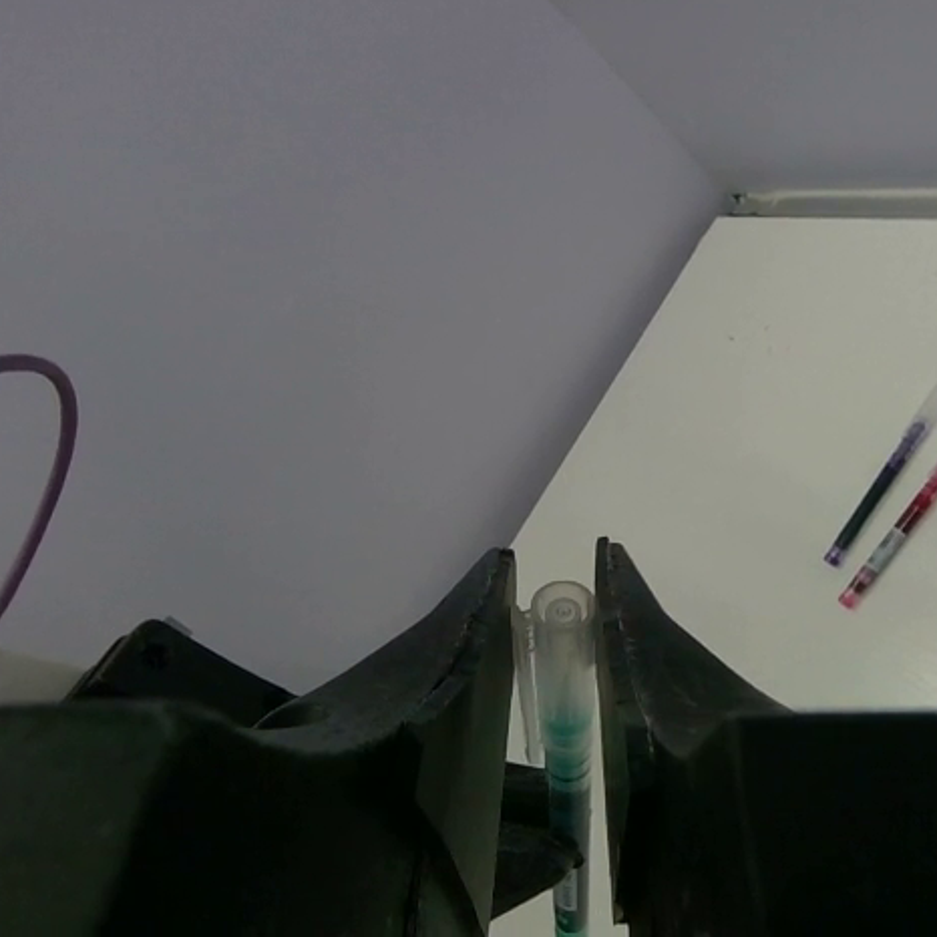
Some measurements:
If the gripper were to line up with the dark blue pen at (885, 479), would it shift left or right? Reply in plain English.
To center on the dark blue pen at (885, 479), the arm must translate right.
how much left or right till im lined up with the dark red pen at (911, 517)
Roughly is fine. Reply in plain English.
The arm's lateral step to align the jaws with the dark red pen at (911, 517) is 21 cm right.
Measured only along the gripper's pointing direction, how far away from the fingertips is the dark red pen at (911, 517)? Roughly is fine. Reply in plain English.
The axial distance from the jaws to the dark red pen at (911, 517) is 21 cm.
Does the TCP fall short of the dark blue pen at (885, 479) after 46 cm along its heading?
No
